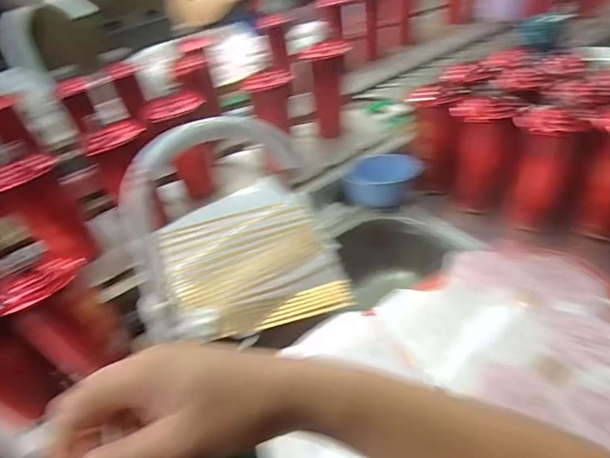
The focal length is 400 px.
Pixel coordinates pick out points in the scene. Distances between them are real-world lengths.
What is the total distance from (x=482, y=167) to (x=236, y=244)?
395mm

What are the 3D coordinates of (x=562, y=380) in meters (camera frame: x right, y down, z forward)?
(0.271, 0.159, 0.416)

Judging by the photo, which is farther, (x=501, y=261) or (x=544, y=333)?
(x=501, y=261)

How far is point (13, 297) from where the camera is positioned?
394mm

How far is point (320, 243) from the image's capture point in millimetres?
648

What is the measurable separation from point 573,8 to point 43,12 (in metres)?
1.279

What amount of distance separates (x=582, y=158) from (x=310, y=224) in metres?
0.389

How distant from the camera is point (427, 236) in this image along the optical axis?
612 millimetres

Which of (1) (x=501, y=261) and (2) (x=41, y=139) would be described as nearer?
(1) (x=501, y=261)

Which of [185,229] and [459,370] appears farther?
[185,229]

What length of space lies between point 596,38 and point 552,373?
3.147 ft

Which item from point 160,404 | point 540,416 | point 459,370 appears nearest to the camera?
point 160,404

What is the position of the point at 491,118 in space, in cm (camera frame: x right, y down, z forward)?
(25.8, -15.2, 54.9)

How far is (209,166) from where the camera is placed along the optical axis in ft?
2.399

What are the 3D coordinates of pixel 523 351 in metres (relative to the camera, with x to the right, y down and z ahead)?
(0.246, 0.138, 0.446)

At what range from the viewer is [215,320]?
50.2cm

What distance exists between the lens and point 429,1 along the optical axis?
4.060ft

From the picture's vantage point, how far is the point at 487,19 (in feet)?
3.777

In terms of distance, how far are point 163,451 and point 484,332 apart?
1.315 feet

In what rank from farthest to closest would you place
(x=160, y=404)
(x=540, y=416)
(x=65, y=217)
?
(x=65, y=217), (x=540, y=416), (x=160, y=404)

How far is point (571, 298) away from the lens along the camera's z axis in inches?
18.91

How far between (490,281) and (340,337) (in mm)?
214

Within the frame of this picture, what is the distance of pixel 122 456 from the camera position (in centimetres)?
18.2
